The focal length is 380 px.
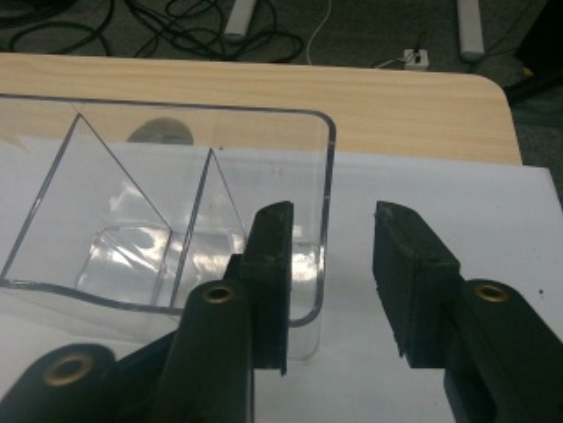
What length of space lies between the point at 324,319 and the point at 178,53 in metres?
1.21

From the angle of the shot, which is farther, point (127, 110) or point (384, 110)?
point (384, 110)

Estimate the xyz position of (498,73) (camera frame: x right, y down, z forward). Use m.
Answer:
(0.631, -0.401, 1.072)

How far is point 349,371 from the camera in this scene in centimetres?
17.4

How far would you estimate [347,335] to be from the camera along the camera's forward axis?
0.593ft

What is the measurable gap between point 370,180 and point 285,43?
1107mm

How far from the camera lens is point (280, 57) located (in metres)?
1.17

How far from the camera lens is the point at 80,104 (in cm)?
12.6

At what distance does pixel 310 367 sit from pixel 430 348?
0.11 meters

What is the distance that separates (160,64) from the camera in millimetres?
304

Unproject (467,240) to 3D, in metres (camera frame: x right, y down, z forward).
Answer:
(0.099, 0.015, 0.198)

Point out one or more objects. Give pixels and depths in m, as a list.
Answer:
- organizer [129,238]: 0.207 m

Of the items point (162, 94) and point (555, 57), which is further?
point (555, 57)

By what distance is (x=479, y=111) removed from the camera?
10.28 inches

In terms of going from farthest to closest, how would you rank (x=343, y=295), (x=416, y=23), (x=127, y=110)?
(x=416, y=23) > (x=343, y=295) > (x=127, y=110)

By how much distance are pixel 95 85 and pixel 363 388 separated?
0.28m

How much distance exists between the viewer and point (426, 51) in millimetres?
1141

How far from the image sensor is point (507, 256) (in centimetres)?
19.3
